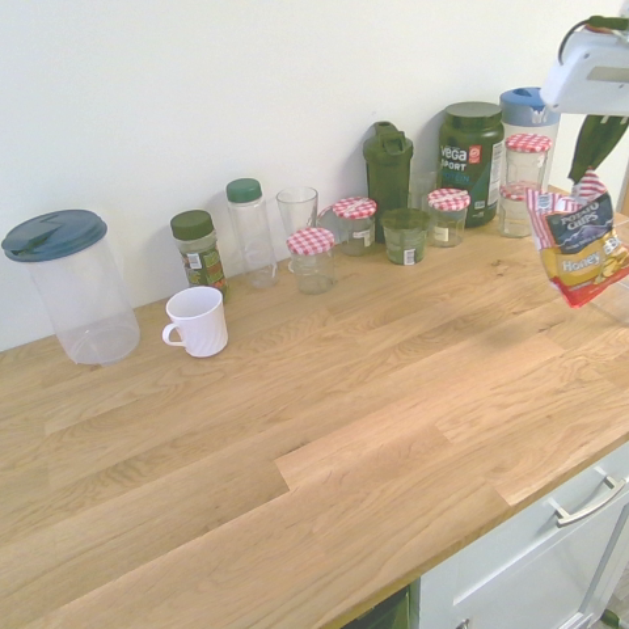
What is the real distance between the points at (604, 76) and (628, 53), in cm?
2.9
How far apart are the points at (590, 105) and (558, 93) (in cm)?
4.7
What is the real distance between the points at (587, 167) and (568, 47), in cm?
16.2
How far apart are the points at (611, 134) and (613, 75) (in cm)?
7.9
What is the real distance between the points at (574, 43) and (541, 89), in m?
0.053
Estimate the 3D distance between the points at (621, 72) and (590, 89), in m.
0.036
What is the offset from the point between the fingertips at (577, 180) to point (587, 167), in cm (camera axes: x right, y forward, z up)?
0.1, -2.7, 1.0
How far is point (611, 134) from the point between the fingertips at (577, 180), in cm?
7.1
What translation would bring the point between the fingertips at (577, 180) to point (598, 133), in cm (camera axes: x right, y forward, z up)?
-0.2, -6.1, 4.0
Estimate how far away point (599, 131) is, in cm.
61.8
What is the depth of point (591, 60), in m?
0.543
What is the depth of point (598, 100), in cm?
57.8
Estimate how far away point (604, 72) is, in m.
0.559
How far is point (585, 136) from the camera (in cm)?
63.1
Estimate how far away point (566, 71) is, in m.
0.546
